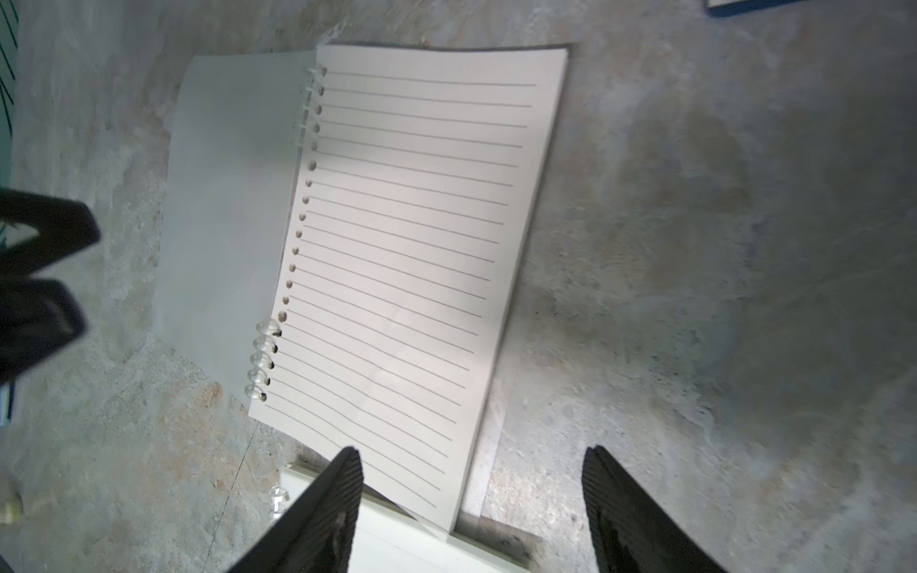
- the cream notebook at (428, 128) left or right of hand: Left
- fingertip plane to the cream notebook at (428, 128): 12 centimetres
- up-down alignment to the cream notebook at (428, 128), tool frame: 8 centimetres up
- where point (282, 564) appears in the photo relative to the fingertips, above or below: Below
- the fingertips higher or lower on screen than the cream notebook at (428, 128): Lower
